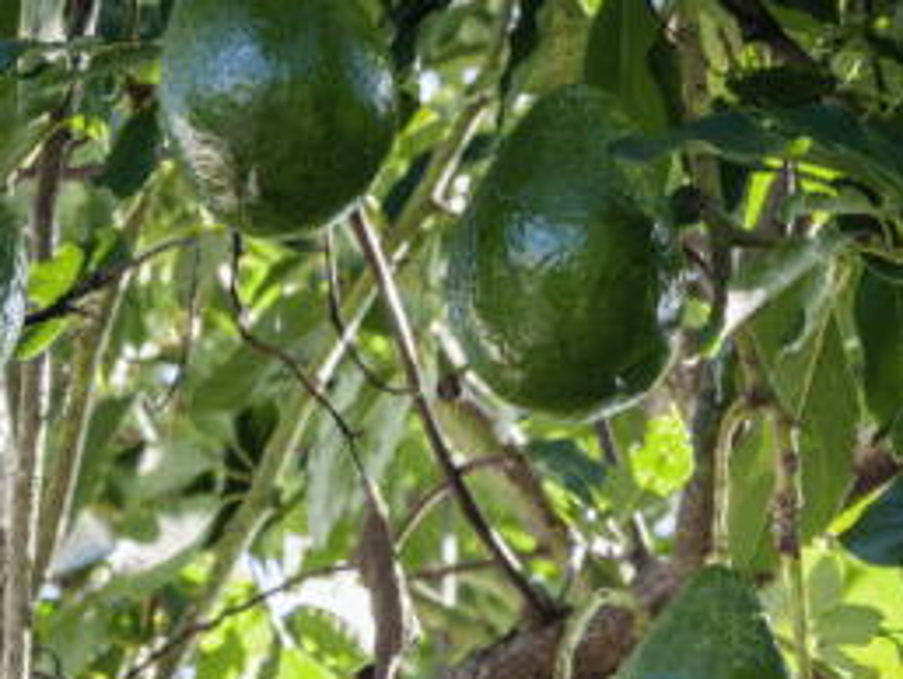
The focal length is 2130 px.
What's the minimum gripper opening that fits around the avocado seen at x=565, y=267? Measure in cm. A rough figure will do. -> 8
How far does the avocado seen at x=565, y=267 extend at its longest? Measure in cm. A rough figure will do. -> 11
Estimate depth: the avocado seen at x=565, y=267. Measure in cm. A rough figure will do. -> 70
